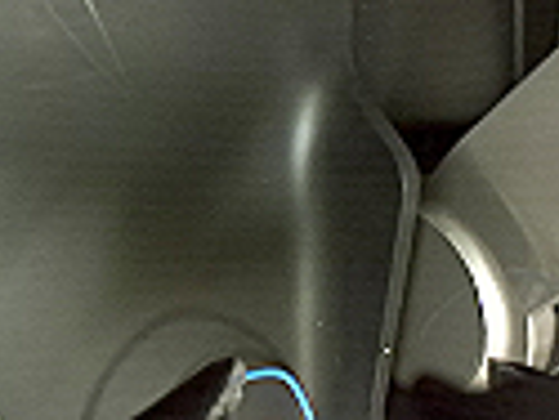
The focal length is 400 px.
### I'd like the distance from the camera to the spot at pixel (346, 310). Answer in inches. No need to be exact.
8 in.

### I'm checking: the spot at pixel (172, 87) further than 4 in from the camera?
Yes.

### Is the spot at pixel (194, 310) less than 3.4 in from the camera?
No.

### Tell me the distance from the camera to the spot at pixel (503, 346). Answer in inches. No need to be exact.
6 in.

